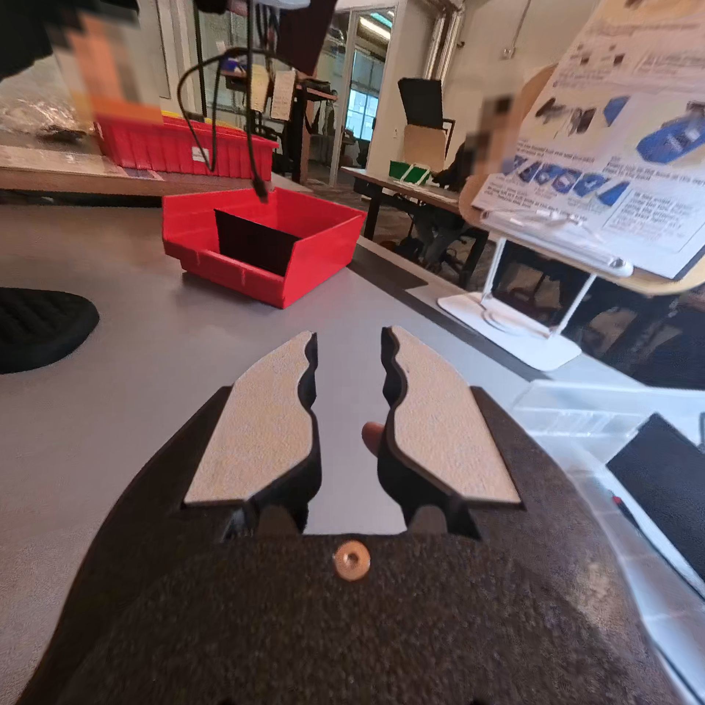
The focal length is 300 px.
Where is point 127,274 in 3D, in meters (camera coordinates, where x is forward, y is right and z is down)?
(0.430, -0.327, -0.114)

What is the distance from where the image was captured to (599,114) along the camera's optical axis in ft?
1.288

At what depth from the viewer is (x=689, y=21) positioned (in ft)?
1.143

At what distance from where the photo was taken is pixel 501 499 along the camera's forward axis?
0.062 m

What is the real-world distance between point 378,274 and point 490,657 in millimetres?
616

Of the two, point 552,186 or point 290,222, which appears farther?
point 290,222

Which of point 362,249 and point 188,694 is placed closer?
point 188,694

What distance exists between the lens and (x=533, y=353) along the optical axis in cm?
47.2

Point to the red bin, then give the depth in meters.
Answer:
(267, 282), 0.399 meters

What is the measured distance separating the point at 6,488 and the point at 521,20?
5684 mm

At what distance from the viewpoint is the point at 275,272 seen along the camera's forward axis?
509mm

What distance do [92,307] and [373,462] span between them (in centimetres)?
34.8

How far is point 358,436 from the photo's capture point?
27.9cm

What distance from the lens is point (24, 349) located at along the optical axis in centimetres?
26.0

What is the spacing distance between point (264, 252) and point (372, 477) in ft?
1.310

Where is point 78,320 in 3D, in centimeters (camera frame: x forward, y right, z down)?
(30.5, -28.3, -3.3)

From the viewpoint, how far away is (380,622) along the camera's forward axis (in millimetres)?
43

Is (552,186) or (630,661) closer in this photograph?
(630,661)
